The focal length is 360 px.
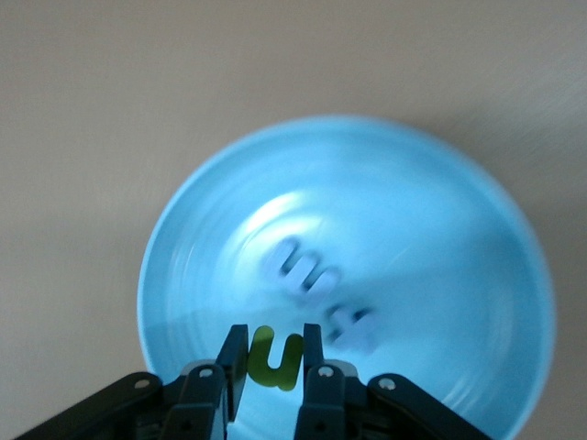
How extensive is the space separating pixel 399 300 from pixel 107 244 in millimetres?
170

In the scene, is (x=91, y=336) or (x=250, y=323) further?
(x=91, y=336)

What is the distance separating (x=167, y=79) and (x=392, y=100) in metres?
0.120

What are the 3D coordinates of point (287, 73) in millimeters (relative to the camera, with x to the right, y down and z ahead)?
(-5, -77, 182)

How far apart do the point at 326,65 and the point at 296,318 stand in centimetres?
13.4

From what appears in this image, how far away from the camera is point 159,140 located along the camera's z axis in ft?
0.646

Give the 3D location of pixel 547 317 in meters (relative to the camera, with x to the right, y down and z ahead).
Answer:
(0.113, 0.042, 0.159)

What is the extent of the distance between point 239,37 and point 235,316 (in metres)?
0.150

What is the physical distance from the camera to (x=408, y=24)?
0.561 ft

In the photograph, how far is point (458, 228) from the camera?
0.171 metres

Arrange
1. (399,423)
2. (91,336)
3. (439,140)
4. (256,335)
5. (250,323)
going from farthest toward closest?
(91,336)
(250,323)
(439,140)
(256,335)
(399,423)

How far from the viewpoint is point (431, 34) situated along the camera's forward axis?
170mm

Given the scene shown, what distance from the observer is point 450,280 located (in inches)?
7.06

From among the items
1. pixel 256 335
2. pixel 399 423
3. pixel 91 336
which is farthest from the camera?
pixel 91 336

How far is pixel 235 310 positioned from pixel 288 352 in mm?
55

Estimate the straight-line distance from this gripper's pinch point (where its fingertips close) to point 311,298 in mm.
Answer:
39

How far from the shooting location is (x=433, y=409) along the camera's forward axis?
98 millimetres

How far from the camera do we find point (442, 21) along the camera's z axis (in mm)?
169

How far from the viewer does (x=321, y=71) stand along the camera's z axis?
0.180 metres

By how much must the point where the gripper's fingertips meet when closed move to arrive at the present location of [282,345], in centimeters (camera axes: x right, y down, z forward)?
(0.3, 0.5, 3.3)

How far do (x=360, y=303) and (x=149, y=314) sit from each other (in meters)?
0.112

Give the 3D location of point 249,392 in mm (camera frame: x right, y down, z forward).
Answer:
(-27, 97, 202)

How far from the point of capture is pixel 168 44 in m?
0.189

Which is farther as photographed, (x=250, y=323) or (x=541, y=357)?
(x=250, y=323)

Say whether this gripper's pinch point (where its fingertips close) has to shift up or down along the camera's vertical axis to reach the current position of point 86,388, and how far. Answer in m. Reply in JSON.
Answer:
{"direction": "down", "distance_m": 0.044}

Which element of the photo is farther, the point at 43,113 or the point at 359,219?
the point at 43,113

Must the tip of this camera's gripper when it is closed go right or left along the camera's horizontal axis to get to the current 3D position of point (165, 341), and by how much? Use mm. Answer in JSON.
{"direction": "left", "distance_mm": 60}
